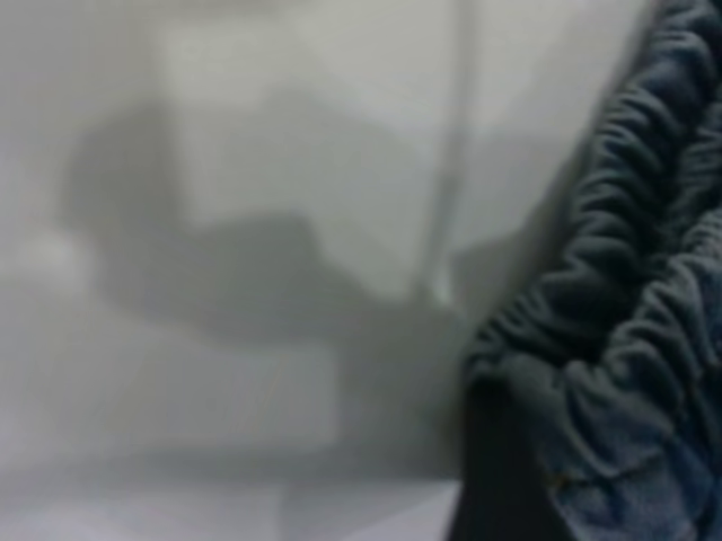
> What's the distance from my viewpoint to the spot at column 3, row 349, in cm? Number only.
8.7
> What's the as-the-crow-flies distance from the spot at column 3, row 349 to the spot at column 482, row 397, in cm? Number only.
7.4
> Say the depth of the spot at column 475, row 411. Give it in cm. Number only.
11.6
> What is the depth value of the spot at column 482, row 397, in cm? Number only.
11.9
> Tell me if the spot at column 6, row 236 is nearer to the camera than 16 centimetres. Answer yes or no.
Yes.
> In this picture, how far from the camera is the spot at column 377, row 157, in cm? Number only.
10.6
